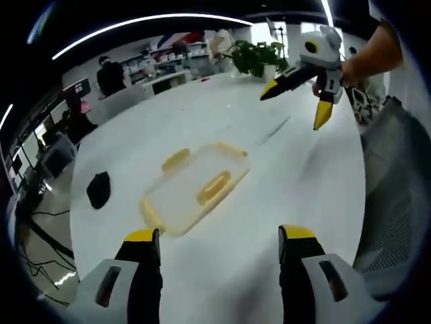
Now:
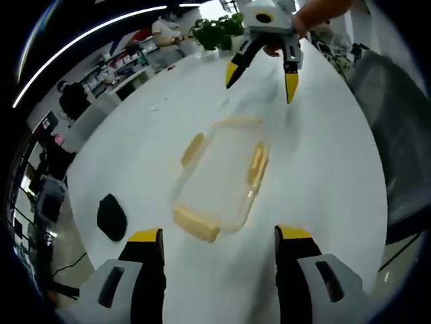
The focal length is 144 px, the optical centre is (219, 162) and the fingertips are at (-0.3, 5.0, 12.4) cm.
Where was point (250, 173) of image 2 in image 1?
[201, 194]
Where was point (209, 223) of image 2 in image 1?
[158, 220]
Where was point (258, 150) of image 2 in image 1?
[221, 177]
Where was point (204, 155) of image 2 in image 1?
[185, 169]
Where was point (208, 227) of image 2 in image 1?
[156, 222]
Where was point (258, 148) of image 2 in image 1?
[222, 175]
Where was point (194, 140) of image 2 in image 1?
[179, 153]
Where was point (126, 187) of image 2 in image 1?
[121, 171]
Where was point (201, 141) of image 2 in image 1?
[186, 156]
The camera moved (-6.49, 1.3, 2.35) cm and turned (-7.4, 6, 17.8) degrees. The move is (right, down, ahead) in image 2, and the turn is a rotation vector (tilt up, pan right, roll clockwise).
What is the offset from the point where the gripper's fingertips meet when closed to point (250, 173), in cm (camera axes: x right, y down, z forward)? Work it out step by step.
Same point in image 1: (201, 194)
Lens distortion: small
Without the rotation = (201, 194) rotated by (7.4, -6, -17.8) degrees = (194, 182)
Parallax in x = 194 - 250 = -56 px
Pixels from centre = 194 - 219 = -25 px
Depth = (focal length * move right - pixels from centre * move ahead) / parallax = (144 * (-6.49) - (-25) * 2.35) / (-56) = (-934.56 - (-58.75)) / (-56) = -875.81 / (-56) = 15.6 cm
Right of the camera = (x - centre x) * depth / focal length = (250 - 219) * 15.6 / 144 = 3.4 cm
Down from the camera = (y - centre y) * depth / focal length = (173 - 162) * 15.6 / 144 = 1.2 cm
Offset = (right, down, depth) - fingertips = (3.4, 1.2, 15.6) - (-0.3, 5.0, 12.4) = (3.7, -3.8, 3.2) cm
Between the fingers? no
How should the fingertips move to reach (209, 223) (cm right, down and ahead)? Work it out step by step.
Same point in image 1: (158, 220)
Lens distortion: too large to triangulate
Depth: about 14.9 cm
Right of the camera: about -1.1 cm
Down from the camera: about 6.7 cm
Offset = (right, down, depth) - fingertips = (-1.1, 6.7, 14.9) - (-0.3, 5.0, 12.4) = (-0.8, 1.7, 2.5) cm
Between the fingers? no
